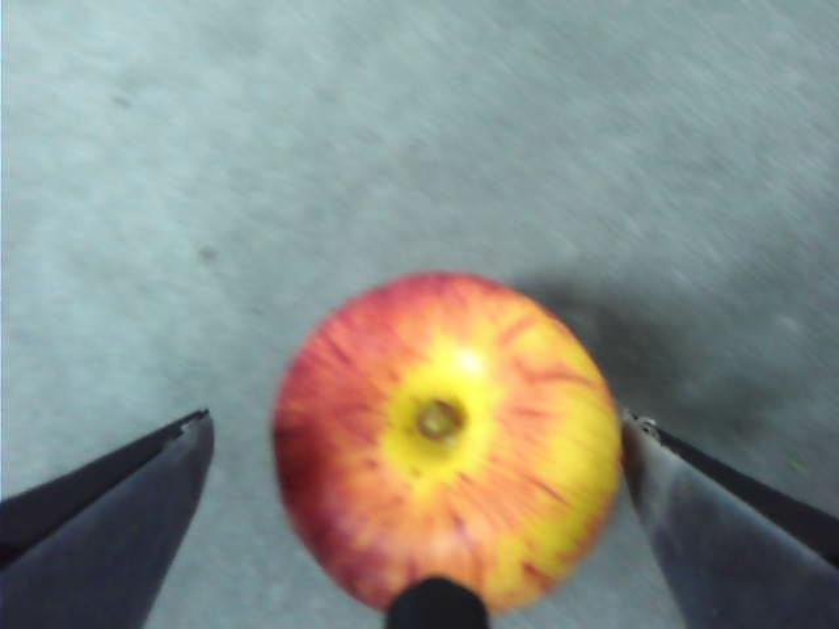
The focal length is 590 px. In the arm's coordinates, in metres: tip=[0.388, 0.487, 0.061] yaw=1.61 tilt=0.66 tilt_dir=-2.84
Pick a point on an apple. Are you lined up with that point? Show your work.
Apple: at (447, 425)
Going straight down, the gripper lands at: (429, 426)
Error right in the image ≈ 0.009 m
Error up in the image ≈ -0.001 m
Image right, in the arm's axes = (cos(yaw), sin(yaw)) = (cos(1.61), sin(1.61)) = (-0.039, 0.999)
Image up, in the arm's axes = (-sin(yaw), cos(yaw)) = (-0.999, -0.039)
Move = error right · image right + error up · image up = 0.009 · (-0.039, 0.999) + (-0.001) · (-0.999, -0.039) = (0.001, 0.009) m
Target = tip + move = (0.388, 0.487) + (0.001, 0.009) = (0.389, 0.496) m
Distance to move = √(0.001² + 0.009²) = 0.009 m
Lined up (within 0.02 m)? 0.009 < 0.02, so yes
